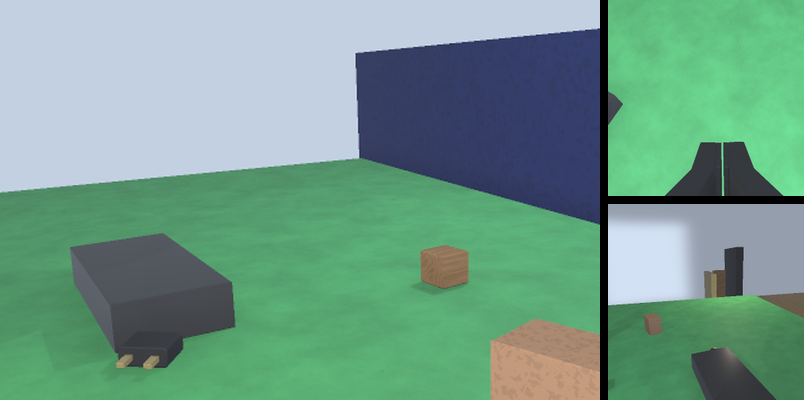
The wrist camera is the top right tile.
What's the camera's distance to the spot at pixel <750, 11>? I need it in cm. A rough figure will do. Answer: Approximately 59 cm
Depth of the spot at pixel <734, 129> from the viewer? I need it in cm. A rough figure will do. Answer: Approximately 50 cm
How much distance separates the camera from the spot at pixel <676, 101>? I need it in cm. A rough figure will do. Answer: Approximately 53 cm
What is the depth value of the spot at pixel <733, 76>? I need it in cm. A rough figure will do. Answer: Approximately 53 cm
